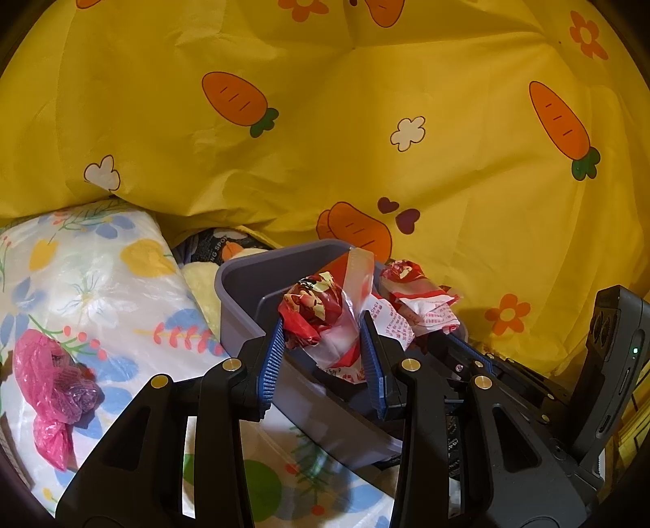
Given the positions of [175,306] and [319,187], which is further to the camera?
[319,187]

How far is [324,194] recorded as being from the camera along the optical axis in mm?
469

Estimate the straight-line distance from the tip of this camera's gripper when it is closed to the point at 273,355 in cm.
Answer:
4.6

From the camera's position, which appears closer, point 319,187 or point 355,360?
point 355,360

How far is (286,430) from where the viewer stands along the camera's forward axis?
171mm

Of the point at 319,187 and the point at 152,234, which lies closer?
the point at 152,234

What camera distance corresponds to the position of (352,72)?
370 mm

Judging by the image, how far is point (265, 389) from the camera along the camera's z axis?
0.071 meters

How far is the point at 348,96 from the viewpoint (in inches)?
15.38

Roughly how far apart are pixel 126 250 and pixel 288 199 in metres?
0.352

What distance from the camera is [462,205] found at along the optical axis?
1.124ft

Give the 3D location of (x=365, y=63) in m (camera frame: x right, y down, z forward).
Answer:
(0.082, -0.365, 0.352)

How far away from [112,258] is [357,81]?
0.483m

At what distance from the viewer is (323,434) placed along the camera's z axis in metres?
0.158

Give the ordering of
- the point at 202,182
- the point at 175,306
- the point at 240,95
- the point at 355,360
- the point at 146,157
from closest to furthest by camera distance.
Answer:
the point at 355,360, the point at 175,306, the point at 146,157, the point at 240,95, the point at 202,182

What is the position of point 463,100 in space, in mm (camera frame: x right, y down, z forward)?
(220, -245, 278)

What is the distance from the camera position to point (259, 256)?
246mm

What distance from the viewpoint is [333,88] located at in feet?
1.286

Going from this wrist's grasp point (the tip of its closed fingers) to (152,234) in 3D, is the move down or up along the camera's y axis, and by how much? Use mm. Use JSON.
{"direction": "up", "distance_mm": 68}

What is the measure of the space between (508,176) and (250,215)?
1.609 feet

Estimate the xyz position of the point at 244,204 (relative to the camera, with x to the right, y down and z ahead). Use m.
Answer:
(-0.158, -0.113, 0.484)

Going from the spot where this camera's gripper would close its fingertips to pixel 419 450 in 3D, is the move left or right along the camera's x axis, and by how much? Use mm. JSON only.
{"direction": "right", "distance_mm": 23}

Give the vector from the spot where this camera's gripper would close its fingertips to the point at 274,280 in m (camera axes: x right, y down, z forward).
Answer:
(-0.055, -0.009, 0.155)

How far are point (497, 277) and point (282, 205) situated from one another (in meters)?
0.450

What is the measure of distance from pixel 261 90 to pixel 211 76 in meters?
0.096

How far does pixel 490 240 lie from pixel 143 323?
47.5 centimetres

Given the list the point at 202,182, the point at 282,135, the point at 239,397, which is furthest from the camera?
the point at 282,135
